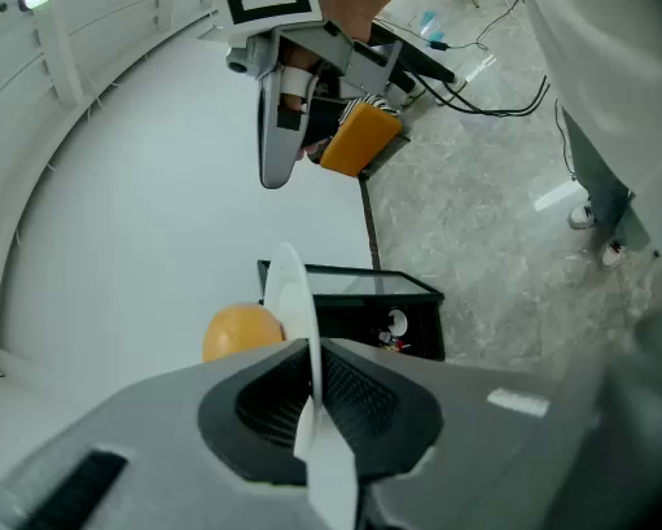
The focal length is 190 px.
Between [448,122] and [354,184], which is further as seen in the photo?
[354,184]

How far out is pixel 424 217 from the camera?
4.264 ft

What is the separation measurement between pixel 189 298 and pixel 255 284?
39.1cm

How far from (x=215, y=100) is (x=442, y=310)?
2.444 meters

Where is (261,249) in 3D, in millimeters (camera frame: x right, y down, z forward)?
(-440, -95, 1176)

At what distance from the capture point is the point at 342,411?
8.4 centimetres

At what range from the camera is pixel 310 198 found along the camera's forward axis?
1462mm

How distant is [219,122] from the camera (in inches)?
46.94

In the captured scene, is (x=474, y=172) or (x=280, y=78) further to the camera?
(x=474, y=172)

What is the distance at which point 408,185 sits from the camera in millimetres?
1415

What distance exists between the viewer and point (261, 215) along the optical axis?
1.225 meters

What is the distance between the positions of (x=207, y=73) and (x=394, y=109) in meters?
1.933

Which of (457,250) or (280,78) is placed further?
(457,250)

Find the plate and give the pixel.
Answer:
[292, 293]

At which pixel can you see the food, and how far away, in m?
[240, 332], 0.130 m

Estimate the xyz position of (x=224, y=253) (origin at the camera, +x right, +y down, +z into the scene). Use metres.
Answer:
(-0.631, -0.062, 1.056)

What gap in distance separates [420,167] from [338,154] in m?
0.668

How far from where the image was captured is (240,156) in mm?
1230

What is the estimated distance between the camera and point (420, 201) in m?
1.322
